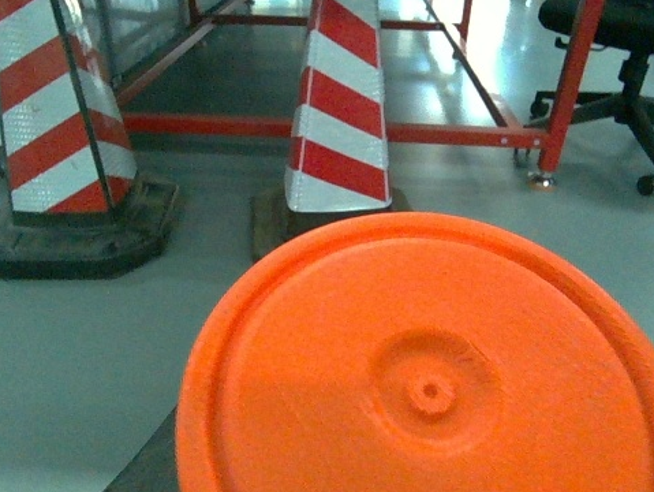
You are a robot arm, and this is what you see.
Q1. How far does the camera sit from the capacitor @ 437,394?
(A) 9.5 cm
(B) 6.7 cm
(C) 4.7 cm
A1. (B) 6.7 cm

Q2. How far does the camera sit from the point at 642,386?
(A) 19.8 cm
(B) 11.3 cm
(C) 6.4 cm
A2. (C) 6.4 cm

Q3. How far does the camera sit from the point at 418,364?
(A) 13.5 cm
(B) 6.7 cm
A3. (B) 6.7 cm

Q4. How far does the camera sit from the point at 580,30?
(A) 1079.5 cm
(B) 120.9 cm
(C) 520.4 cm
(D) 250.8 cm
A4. (B) 120.9 cm

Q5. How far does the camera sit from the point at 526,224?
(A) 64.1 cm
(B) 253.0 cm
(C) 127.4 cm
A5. (C) 127.4 cm

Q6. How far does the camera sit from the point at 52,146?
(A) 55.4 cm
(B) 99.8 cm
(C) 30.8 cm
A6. (B) 99.8 cm

